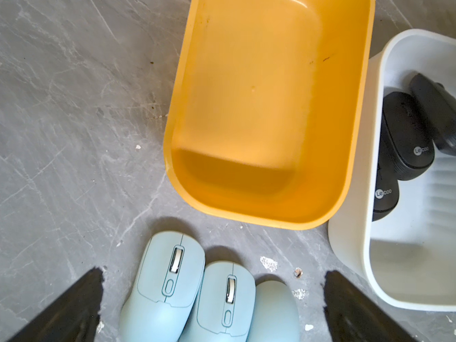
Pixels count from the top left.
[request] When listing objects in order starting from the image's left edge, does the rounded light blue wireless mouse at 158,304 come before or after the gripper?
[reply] before
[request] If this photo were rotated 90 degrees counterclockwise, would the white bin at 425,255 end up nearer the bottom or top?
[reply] top
